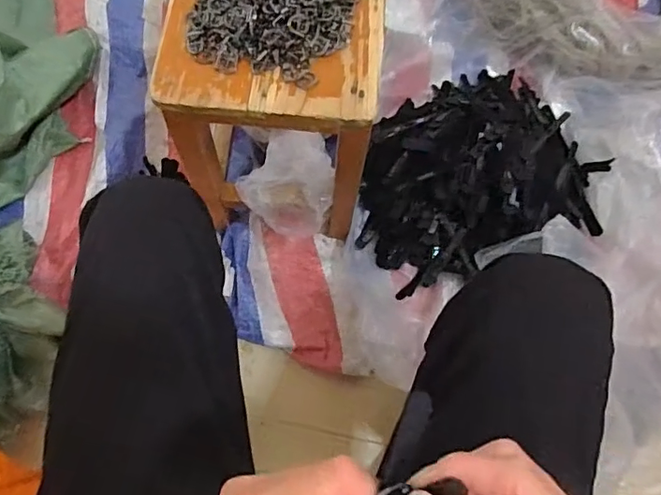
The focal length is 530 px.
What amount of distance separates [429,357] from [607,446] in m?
0.366

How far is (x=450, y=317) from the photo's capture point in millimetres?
448

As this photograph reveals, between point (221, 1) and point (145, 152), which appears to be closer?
point (221, 1)

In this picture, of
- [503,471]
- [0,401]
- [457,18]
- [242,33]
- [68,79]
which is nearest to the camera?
[503,471]

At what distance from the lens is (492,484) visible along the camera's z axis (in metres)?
0.224

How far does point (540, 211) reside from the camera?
827mm

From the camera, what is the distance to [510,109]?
871 millimetres

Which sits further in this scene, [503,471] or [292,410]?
[292,410]

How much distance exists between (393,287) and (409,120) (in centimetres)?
29.4

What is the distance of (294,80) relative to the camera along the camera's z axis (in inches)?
19.58

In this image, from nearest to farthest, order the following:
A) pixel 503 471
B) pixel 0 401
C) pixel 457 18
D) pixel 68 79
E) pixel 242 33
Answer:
pixel 503 471 → pixel 242 33 → pixel 0 401 → pixel 68 79 → pixel 457 18

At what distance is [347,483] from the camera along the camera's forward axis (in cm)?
24.1

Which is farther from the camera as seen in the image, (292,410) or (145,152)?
(145,152)

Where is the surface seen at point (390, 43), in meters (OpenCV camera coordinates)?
(0.102, -0.352, 0.890)

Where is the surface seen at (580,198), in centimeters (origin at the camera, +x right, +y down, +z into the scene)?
(37.6, -7.8, 83.9)

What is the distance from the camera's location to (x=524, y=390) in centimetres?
39.6

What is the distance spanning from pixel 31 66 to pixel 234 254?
0.459m

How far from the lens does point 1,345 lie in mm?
707

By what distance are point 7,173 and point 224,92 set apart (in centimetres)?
56.9

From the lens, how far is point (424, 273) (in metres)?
0.820

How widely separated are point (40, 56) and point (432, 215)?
69.6 centimetres

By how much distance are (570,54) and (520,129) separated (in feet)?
0.643

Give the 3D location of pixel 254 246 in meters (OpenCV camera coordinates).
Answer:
(-0.124, -0.004, 0.833)
